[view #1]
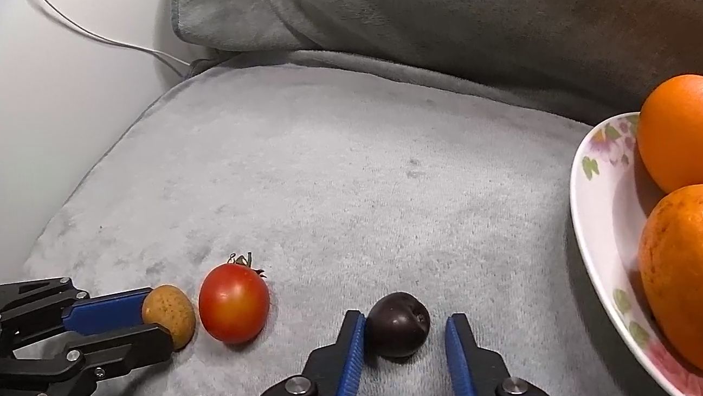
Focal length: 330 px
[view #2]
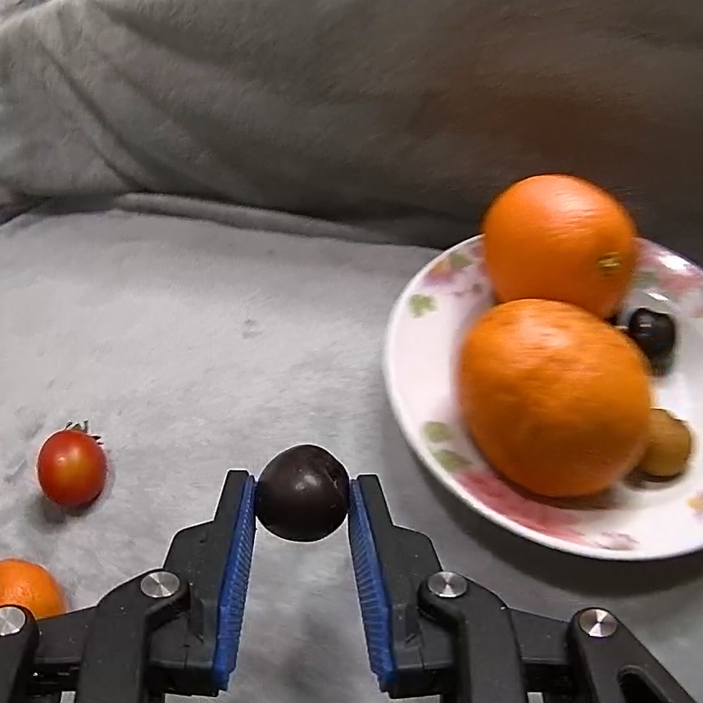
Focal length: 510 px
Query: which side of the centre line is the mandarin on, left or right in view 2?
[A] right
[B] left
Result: [B] left
